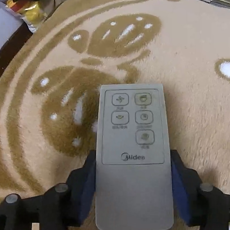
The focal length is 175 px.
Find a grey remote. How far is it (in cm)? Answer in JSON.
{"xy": [133, 151], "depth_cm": 11.4}
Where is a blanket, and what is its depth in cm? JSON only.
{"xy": [206, 52], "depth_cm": 17.1}
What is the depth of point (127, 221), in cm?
9.5
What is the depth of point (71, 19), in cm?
23.3
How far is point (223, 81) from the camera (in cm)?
15.3
